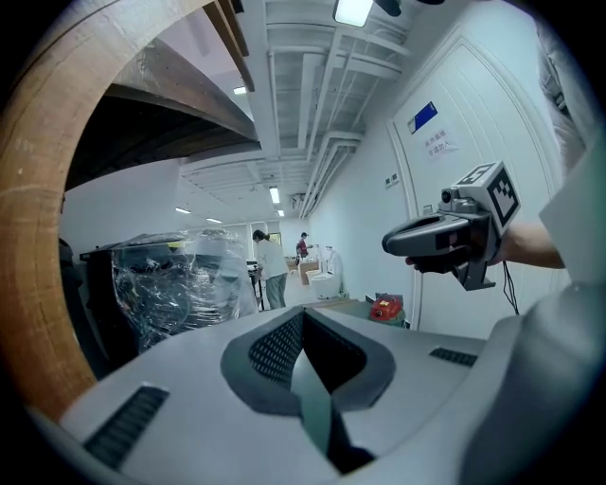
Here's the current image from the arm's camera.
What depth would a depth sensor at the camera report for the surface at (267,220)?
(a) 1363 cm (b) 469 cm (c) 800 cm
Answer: (b) 469 cm
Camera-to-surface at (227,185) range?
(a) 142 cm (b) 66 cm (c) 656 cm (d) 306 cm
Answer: (d) 306 cm
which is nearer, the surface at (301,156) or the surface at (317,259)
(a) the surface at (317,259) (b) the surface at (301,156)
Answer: (b) the surface at (301,156)
